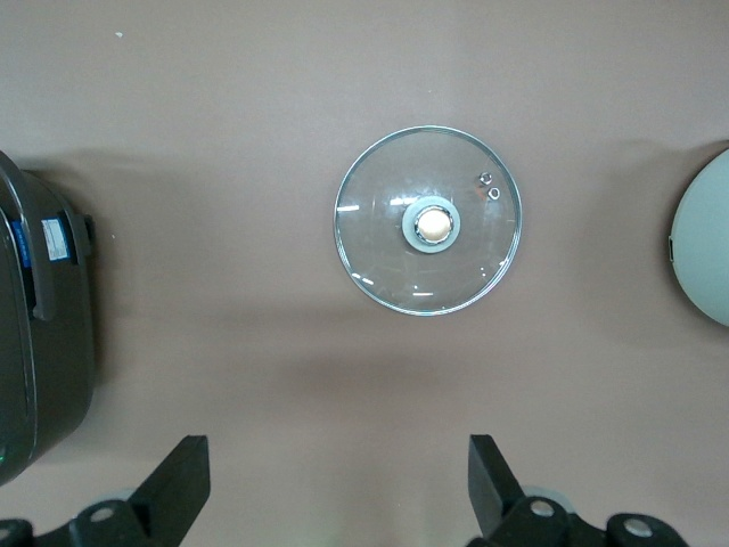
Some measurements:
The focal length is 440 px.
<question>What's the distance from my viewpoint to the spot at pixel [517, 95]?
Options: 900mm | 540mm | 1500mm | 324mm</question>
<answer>540mm</answer>
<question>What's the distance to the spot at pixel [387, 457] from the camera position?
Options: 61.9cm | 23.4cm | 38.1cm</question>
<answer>61.9cm</answer>
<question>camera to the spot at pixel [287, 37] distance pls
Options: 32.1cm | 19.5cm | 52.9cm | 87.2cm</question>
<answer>52.9cm</answer>
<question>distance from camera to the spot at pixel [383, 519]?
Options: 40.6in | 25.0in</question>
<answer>25.0in</answer>
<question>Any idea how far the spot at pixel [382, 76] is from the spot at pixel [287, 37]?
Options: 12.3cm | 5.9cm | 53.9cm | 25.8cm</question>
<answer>12.3cm</answer>
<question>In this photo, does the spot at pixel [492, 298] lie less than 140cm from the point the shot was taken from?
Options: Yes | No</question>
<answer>Yes</answer>
